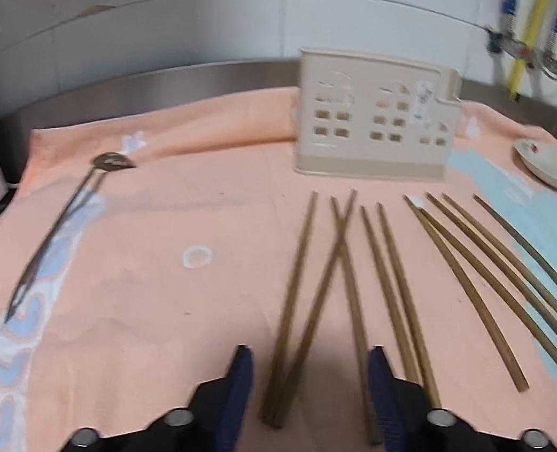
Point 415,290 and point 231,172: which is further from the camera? point 231,172
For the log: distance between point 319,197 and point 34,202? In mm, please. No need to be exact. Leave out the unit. 323
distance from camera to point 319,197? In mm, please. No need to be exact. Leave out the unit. 334
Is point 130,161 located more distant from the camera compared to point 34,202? Yes
